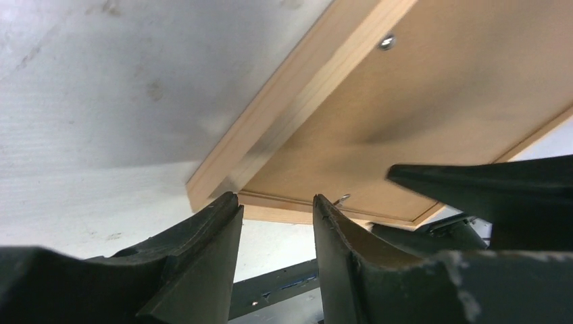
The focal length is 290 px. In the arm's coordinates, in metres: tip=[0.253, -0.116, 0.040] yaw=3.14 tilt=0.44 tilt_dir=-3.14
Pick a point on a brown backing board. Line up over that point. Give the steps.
Brown backing board: pixel (442, 100)
Where the gripper would land: (257, 165)
Gap right in the image ≈ 0.137 m
Gap up in the image ≈ -0.001 m
Image right, in the arm's axes = (cos(yaw), sin(yaw)) = (cos(3.14), sin(3.14)) = (-1.000, 0.002)
Image up, in the arm's axes = (-sin(yaw), cos(yaw)) = (-0.002, -1.000)
Move = gap right × image right + gap up × image up = 0.137 × (-1.000, 0.002) + (-0.001) × (-0.002, -1.000) = (-0.137, 0.001) m
Goal = tip + move = (0.253, -0.116) + (-0.137, 0.001) = (0.116, -0.115) m
Distance to move = √((-0.137)² + 0.001²) = 0.137 m
Lined up to begin with (within 0.02 m)? 0.137 ≥ 0.02, so no
